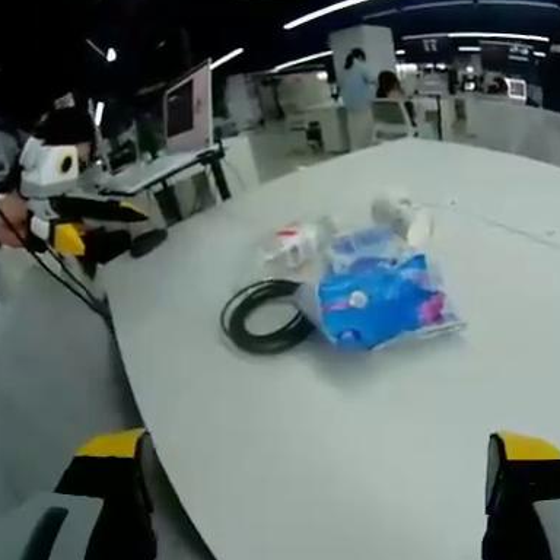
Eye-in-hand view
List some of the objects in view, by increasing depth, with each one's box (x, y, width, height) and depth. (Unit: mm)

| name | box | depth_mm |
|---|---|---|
| blue plastic package | [315, 254, 146, 96] | 300 |
| black cable coil | [220, 280, 95, 74] | 359 |
| blue plastic package | [325, 226, 91, 48] | 421 |
| computer monitor | [163, 60, 50, 93] | 695 |
| computer monitor | [505, 77, 23, 25] | 2065 |
| gray chair | [372, 99, 45, 45] | 2525 |
| computer monitor | [419, 71, 29, 25] | 2705 |
| white desk | [410, 92, 44, 48] | 2969 |
| white desk | [303, 101, 47, 52] | 3916 |

